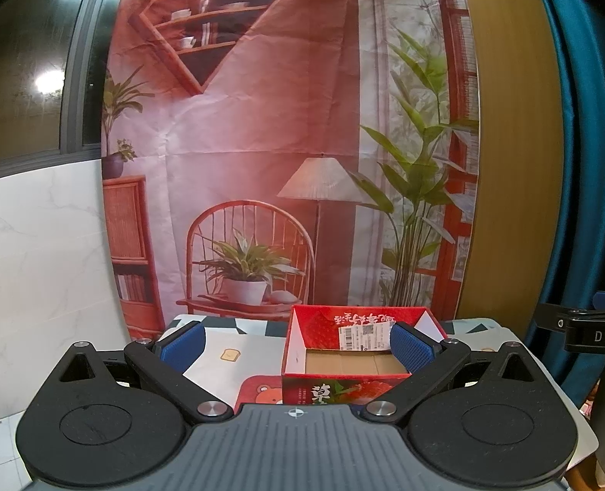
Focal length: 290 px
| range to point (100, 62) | 33.4 inches |
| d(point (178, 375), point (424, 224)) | 32.2 inches |
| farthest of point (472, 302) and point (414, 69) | Point (472, 302) |
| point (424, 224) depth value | 30.9 inches |
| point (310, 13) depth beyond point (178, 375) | 21.6 inches |
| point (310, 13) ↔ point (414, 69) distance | 13.3 inches |
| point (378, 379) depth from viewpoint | 15.0 inches |
